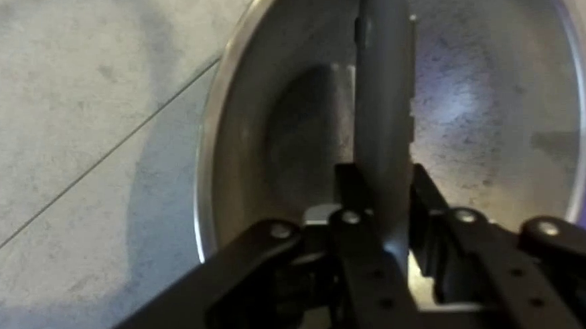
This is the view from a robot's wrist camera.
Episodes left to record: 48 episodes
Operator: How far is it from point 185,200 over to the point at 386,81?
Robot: 4.7 inches
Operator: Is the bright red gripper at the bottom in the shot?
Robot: The gripper's black, not red.
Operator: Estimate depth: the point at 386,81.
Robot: 5.9 inches
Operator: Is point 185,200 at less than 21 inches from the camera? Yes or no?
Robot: yes
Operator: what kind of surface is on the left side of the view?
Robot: It's a pale grey tile-like surface with a dark seam running across it.
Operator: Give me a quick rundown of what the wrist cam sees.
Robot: A black gripper comes in from the bottom of the frame, with a long grey bar-like item in the middle that it seems to be holding. Behind it is a rounded metal bowl or pan with a shiny rim. Pale tiles with a dark seam show on the left.
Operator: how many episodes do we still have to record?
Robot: There are 48 episodes left to record.
